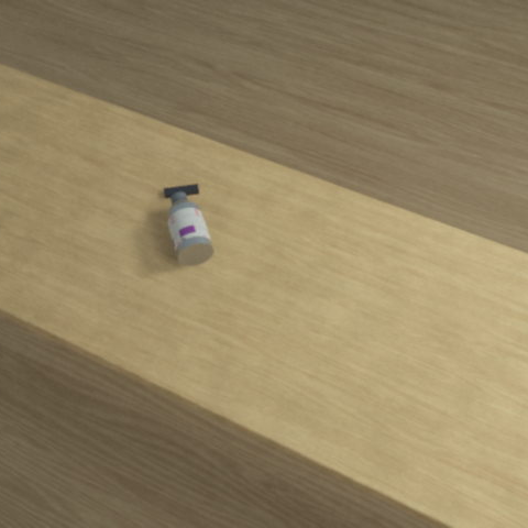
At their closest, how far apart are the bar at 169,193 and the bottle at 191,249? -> ~3 cm
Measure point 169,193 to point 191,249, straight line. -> ~17 cm
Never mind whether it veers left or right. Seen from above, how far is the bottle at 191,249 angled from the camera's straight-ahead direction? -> ~19 degrees
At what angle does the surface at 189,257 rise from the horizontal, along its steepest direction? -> ~90 degrees
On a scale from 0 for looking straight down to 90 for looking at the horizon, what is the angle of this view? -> ~34 degrees
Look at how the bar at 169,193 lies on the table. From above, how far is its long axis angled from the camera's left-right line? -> ~11 degrees
